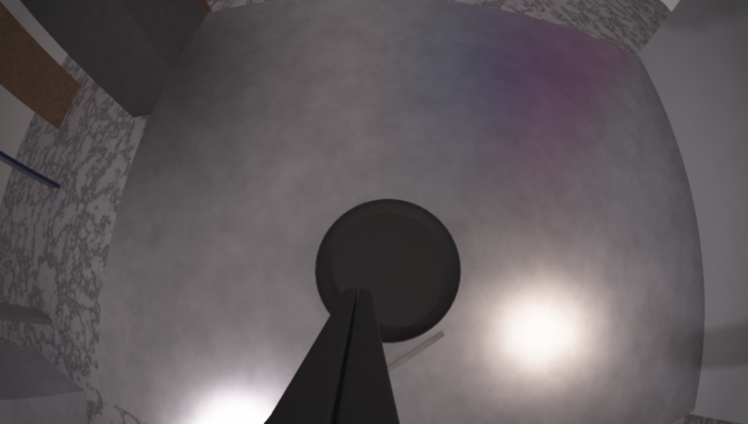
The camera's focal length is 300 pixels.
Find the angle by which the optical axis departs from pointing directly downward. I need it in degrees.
17°
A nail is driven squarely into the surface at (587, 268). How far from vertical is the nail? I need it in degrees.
0°
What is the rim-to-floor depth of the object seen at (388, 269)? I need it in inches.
0.8 inches
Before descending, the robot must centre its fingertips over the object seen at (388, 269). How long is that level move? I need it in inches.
1.8 inches
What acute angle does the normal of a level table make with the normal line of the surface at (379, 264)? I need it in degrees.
0°
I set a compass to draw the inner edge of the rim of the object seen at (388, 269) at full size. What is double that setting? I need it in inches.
7.9 inches
